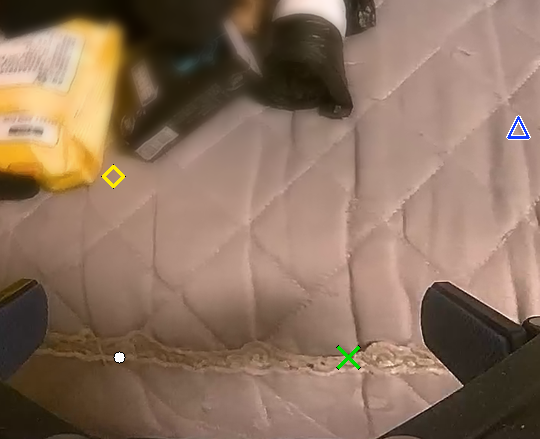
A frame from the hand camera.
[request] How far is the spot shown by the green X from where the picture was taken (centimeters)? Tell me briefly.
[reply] About 24.8 cm.
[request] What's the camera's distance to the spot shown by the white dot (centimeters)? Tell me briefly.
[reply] 26.6 cm.
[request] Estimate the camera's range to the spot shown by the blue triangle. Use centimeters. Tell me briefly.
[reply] Close to 25.8 cm.
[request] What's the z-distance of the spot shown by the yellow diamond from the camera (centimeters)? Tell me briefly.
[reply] 29.0 cm.
